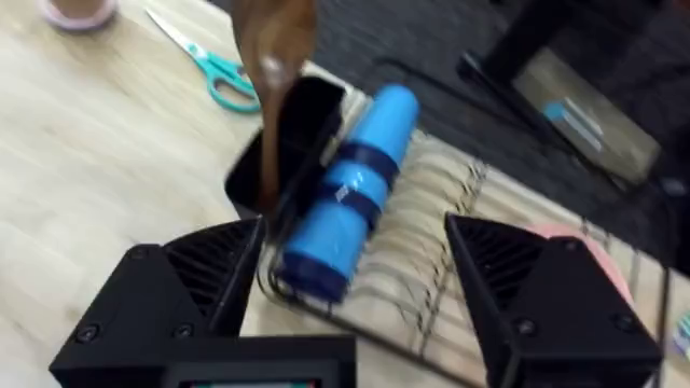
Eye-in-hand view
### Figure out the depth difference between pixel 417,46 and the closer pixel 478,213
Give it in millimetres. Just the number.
1252

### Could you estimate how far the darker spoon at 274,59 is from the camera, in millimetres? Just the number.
328

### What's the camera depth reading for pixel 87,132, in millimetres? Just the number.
446

